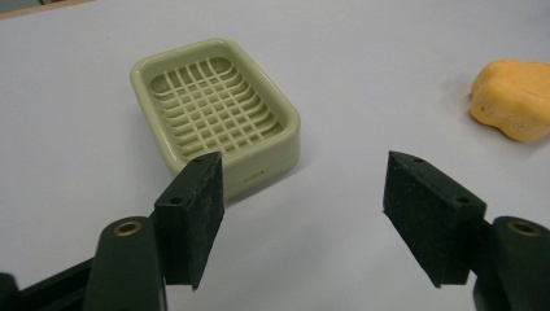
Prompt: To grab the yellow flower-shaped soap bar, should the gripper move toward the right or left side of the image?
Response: right

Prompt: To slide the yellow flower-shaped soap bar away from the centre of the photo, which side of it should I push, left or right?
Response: left

